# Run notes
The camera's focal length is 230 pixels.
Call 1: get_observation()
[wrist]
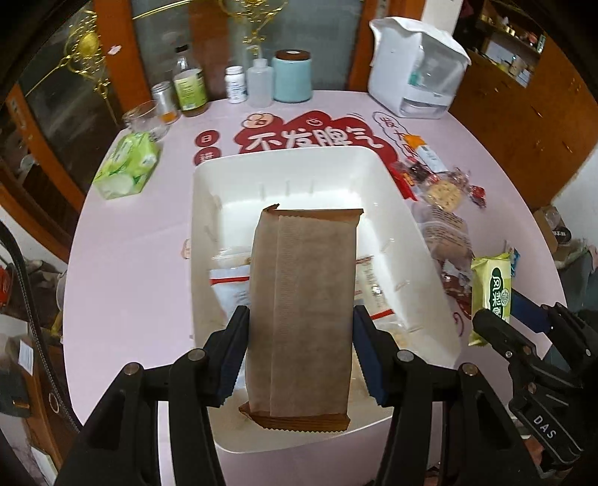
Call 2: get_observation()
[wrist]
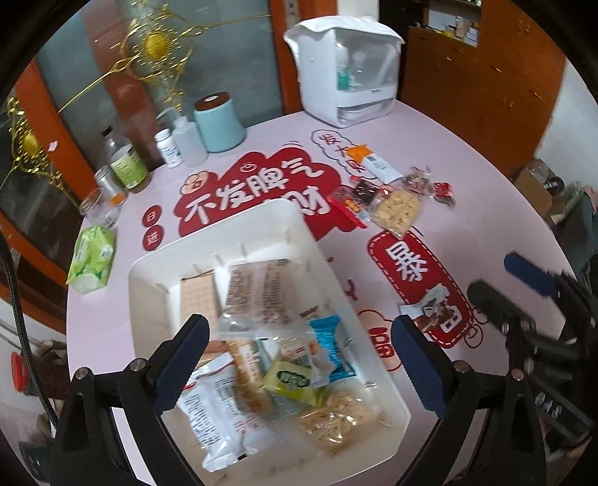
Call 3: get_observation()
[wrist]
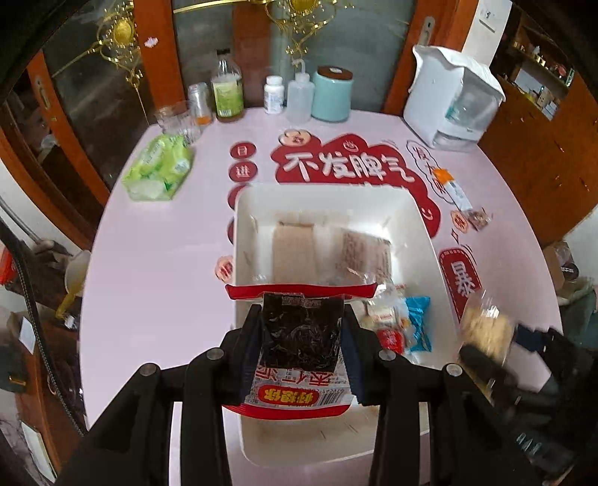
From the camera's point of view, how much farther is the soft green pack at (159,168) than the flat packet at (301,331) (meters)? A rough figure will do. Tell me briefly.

Around 0.25 meters deeper.

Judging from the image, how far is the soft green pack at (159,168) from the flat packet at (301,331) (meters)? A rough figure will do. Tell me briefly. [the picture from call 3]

I'd say 0.41 meters.

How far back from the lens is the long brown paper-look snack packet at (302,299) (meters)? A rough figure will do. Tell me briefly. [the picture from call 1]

Depth: 0.11 meters.

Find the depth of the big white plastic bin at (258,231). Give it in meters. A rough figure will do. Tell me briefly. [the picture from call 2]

It's roughly 0.32 meters from the lens.

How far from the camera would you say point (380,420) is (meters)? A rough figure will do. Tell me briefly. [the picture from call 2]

That's 0.21 meters.

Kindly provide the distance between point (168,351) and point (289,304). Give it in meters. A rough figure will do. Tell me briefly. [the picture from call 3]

roughly 0.26 meters

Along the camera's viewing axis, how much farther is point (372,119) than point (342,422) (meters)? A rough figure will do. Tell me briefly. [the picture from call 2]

0.36 meters more distance.

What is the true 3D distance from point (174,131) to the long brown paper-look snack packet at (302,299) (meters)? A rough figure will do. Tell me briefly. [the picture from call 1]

I'd say 0.54 meters.

